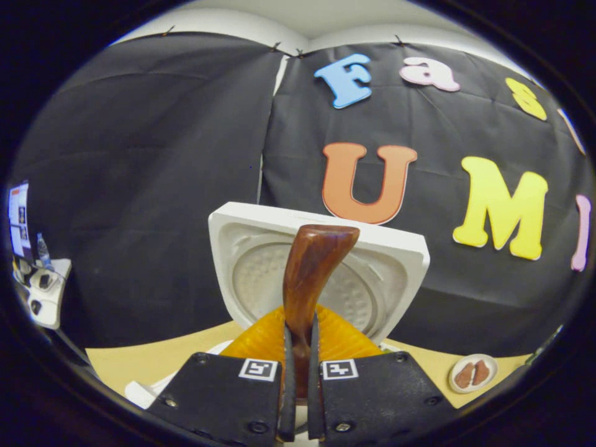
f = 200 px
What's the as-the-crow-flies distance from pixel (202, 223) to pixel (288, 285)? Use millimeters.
Around 629 mm.

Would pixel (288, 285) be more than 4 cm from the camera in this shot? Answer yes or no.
Yes

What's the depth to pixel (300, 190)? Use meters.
0.682 m, roughly.

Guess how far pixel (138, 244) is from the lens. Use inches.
Estimated at 20.4 in.

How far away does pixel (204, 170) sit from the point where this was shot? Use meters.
The depth is 0.602 m.

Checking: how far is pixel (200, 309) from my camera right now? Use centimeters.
67.5 cm, roughly.

